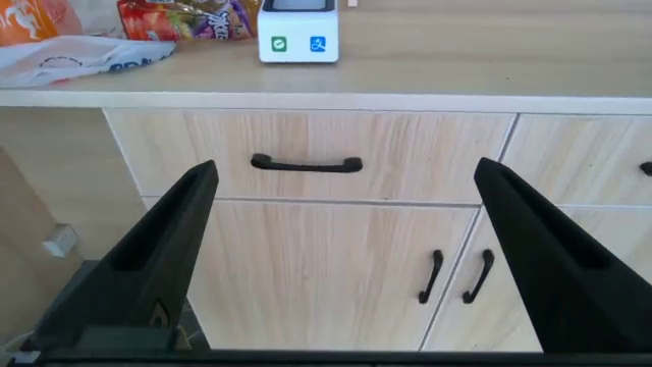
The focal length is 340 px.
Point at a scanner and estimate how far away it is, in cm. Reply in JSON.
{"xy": [297, 31], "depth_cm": 39.4}
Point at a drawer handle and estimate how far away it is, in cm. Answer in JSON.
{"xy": [306, 165], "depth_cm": 41.9}
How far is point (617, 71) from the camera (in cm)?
42.0
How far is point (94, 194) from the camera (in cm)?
110.6
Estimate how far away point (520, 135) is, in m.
0.389
